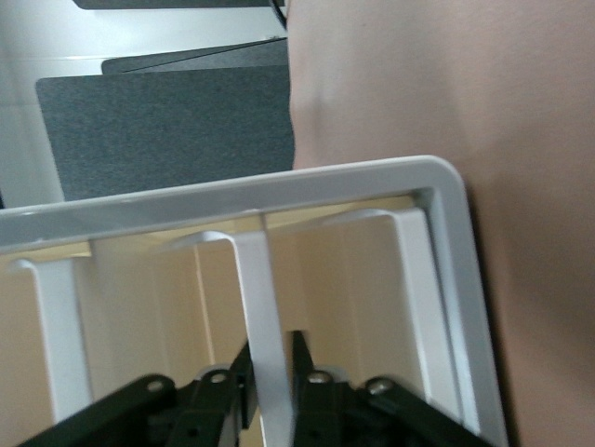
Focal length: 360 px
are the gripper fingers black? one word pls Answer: Yes
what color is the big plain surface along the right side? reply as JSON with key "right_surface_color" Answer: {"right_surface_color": "pinkish tan"}
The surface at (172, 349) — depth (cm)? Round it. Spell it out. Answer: Sixteen centimetres.
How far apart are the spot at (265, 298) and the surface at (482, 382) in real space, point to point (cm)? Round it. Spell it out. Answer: Nine centimetres.
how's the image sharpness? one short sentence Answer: The image is a bit soft and blurry.
